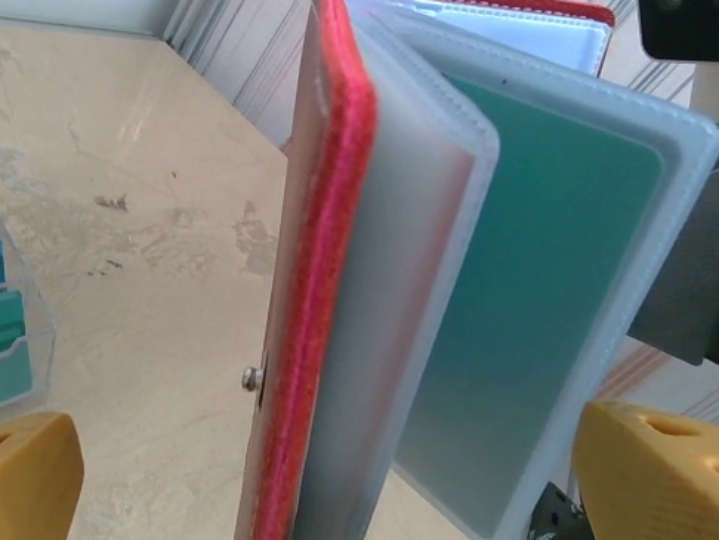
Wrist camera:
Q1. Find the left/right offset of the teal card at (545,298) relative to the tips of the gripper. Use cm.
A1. Right by 3.4cm.

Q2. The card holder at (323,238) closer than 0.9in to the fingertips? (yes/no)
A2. No.

